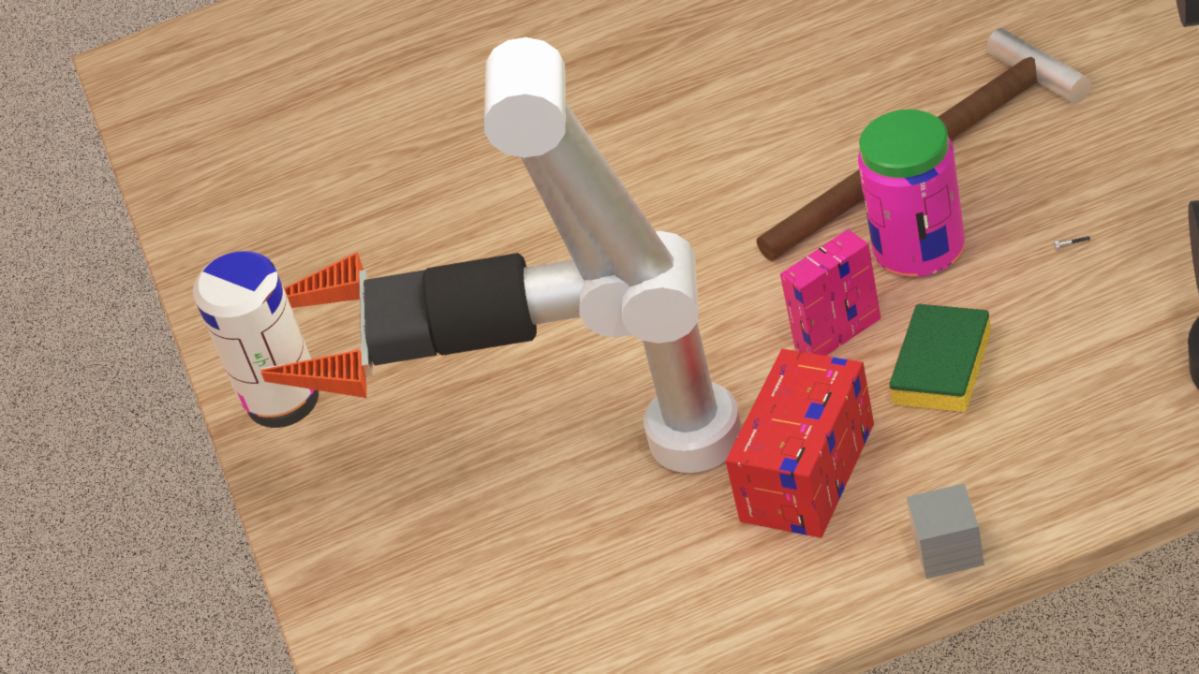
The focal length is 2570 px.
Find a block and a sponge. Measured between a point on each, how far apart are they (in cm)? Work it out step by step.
Block: pixel (945, 531), depth ~ 195.4 cm
Sponge: pixel (940, 358), depth ~ 211.3 cm
Gap across the image ~ 13.1 cm
Depth gap = 211.3 - 195.4 = 15.9 cm
Straight-line distance = sqrt(gap across the image**2 + depth gap**2) = sqrt(13.1**2 + 15.9**2) = 20.6 cm
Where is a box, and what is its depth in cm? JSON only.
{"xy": [831, 295], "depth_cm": 213.7}
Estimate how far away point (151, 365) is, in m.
3.569
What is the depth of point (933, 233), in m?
2.181
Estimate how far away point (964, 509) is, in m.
1.965
